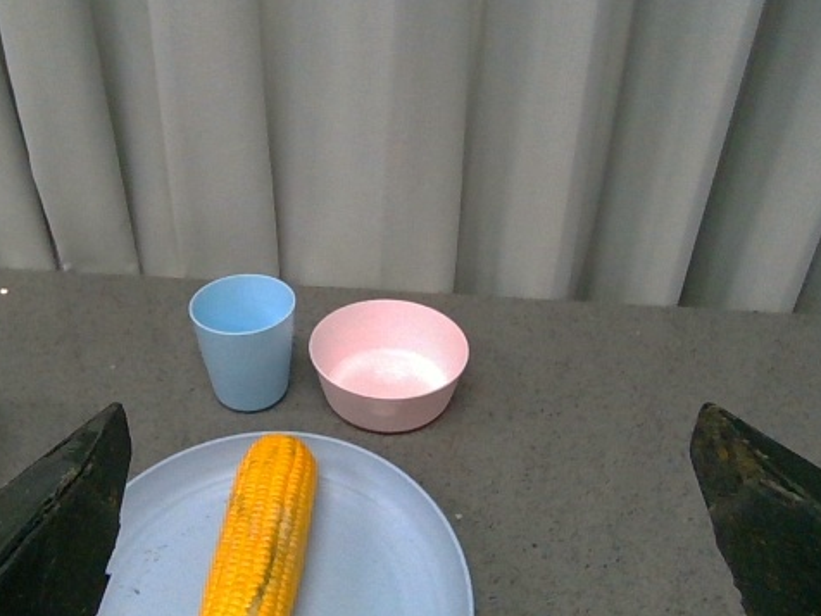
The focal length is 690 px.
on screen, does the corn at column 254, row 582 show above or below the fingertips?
Below.
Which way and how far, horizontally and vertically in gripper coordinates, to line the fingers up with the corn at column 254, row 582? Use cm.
Left 5.1 cm and down 23.8 cm.
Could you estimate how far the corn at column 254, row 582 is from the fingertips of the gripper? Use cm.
Around 28.1 cm.
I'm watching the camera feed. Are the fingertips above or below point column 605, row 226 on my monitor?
Below.
